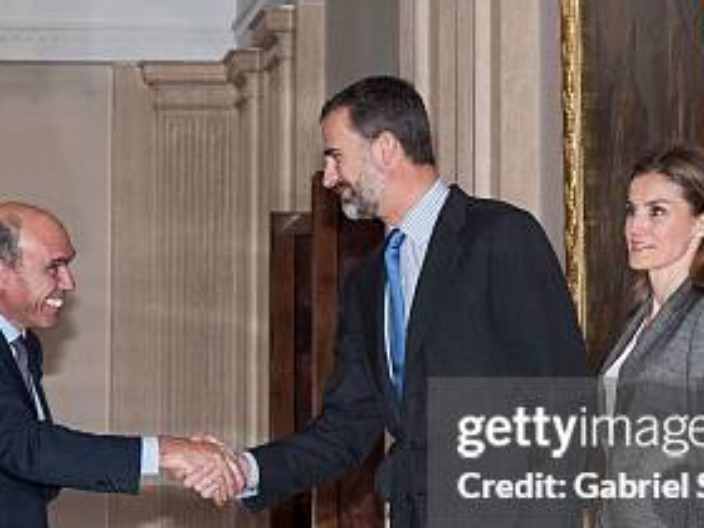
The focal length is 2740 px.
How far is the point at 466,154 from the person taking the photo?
27.4 ft

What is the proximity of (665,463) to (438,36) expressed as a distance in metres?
4.39

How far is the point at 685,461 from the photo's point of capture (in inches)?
179

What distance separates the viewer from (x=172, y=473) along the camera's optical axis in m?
5.71

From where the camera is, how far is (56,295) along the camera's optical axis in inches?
226

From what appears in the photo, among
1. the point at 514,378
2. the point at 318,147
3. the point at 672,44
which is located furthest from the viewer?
the point at 318,147

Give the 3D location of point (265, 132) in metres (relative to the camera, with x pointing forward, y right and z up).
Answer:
(12.12, -0.38, 0.58)

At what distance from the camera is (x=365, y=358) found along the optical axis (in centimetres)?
528

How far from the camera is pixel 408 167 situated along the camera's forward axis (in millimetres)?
5013

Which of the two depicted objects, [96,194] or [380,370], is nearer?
[380,370]

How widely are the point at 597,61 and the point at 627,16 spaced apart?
305mm

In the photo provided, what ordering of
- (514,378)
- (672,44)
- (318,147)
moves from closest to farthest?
1. (514,378)
2. (672,44)
3. (318,147)

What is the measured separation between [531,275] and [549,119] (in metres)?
2.89

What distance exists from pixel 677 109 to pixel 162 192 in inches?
256

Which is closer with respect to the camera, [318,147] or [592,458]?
[592,458]

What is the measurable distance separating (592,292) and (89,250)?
5850mm

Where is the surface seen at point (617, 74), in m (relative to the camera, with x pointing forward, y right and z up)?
(6.79, 0.66, 0.47)

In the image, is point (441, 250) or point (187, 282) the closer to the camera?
point (441, 250)

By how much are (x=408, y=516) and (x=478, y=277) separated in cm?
44

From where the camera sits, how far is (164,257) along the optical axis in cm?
1255

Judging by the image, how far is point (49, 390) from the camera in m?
12.4

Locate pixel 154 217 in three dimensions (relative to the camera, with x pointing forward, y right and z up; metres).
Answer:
(12.56, -0.91, 0.21)

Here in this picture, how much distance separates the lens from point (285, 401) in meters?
11.3
